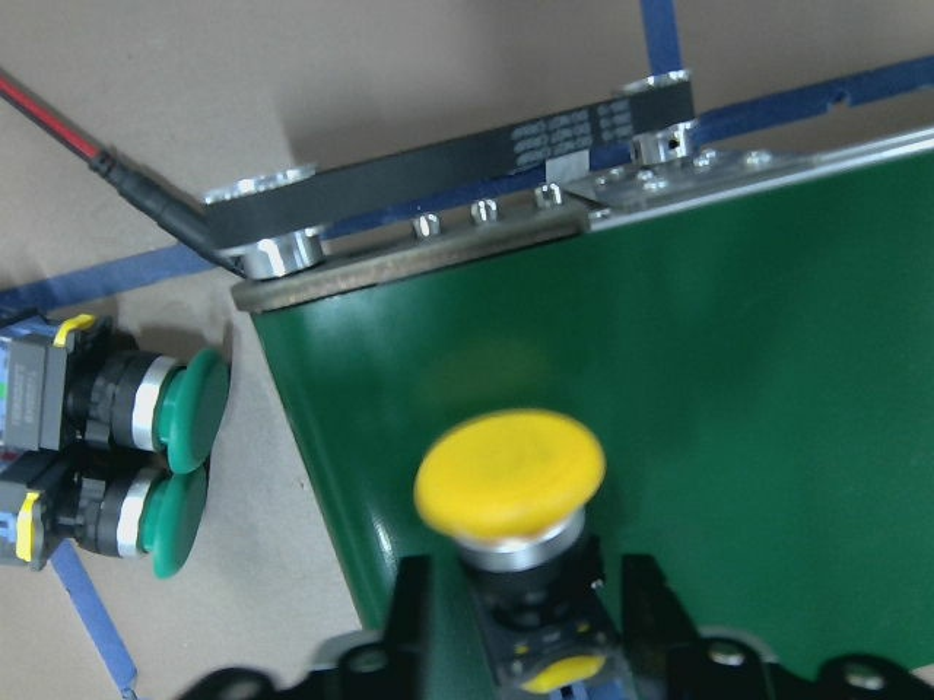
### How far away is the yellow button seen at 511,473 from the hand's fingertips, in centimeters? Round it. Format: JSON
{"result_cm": 4}

